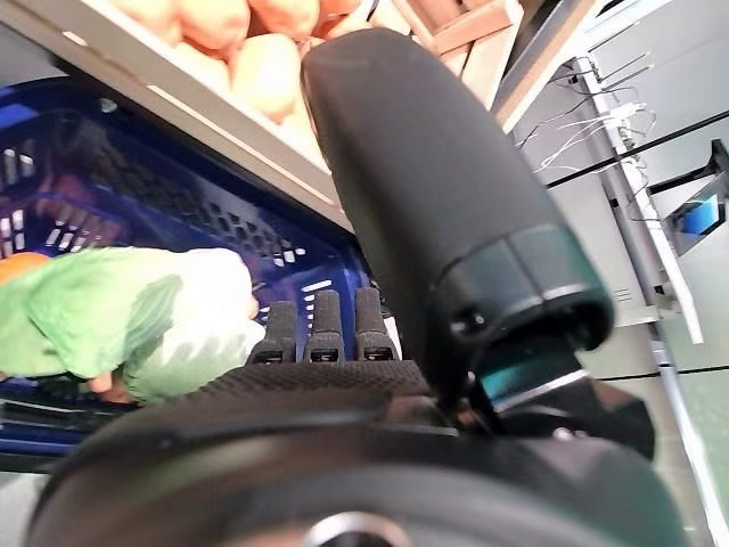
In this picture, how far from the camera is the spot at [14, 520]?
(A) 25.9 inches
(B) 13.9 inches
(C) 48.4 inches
(B) 13.9 inches
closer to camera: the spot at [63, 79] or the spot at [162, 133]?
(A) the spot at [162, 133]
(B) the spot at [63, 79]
(B) the spot at [63, 79]
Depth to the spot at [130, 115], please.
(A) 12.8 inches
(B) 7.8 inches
(A) 12.8 inches
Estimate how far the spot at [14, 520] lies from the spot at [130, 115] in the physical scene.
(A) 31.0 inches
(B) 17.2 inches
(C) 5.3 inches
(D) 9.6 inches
(B) 17.2 inches
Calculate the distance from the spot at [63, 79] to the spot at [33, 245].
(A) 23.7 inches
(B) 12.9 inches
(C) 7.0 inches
(C) 7.0 inches
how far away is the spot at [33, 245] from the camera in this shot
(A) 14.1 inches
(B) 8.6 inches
(A) 14.1 inches
